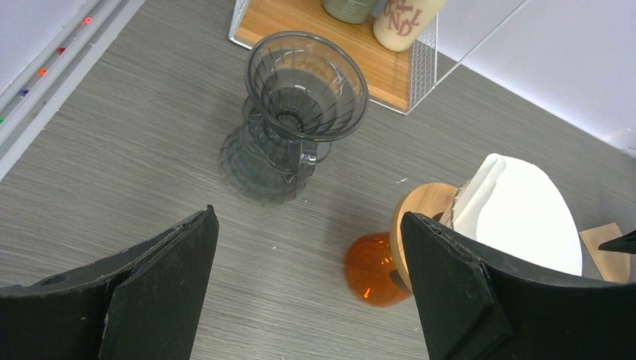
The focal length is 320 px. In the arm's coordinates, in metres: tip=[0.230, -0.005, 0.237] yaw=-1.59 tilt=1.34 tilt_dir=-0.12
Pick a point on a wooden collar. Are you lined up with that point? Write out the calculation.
Wooden collar: at (406, 247)
Where the gripper would land if lowered vertically: (234, 285)
Error right in the image ≈ 0.039 m
Error up in the image ≈ -0.013 m (measured in the arm's xy plane; from this camera angle, the point appears above the landing spot)
Image right, in the arm's axes = (cos(yaw), sin(yaw)) = (cos(-1.59), sin(-1.59)) = (-0.019, -1.000)
Image up, in the arm's axes = (-sin(yaw), cos(yaw)) = (1.000, -0.019)
Move = error right × image right + error up × image up = 0.039 × (-0.019, -1.000) + (-0.013) × (1.000, -0.019) = (-0.014, -0.039) m
New position = tip + move = (0.230, -0.005) + (-0.014, -0.039) = (0.216, -0.044) m
Distance to move = √((-0.014)² + (-0.039)²) = 0.041 m
Lined up (within 0.02 m)? 0.041 ≥ 0.02, so no
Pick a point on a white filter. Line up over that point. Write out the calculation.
White filter: at (525, 218)
Where the gripper would land if lowered vertically: (234, 285)
Error right in the image ≈ 0.163 m
Error up in the image ≈ 0.023 m
Image right, in the arm's axes = (cos(yaw), sin(yaw)) = (cos(-1.59), sin(-1.59)) = (-0.019, -1.000)
Image up, in the arm's axes = (-sin(yaw), cos(yaw)) = (1.000, -0.019)
Move = error right × image right + error up × image up = 0.163 × (-0.019, -1.000) + 0.023 × (1.000, -0.019) = (0.020, -0.163) m
New position = tip + move = (0.230, -0.005) + (0.020, -0.163) = (0.250, -0.168) m
Distance to move = √(0.020² + (-0.163)²) = 0.164 m
Lined up to begin with (within 0.02 m)? 0.164 ≥ 0.02, so no
